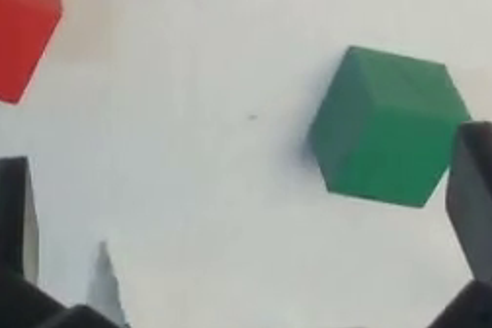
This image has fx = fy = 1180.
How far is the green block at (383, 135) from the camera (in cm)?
55.1
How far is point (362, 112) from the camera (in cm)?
52.4
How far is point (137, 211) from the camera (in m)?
0.606
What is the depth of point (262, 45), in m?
0.545
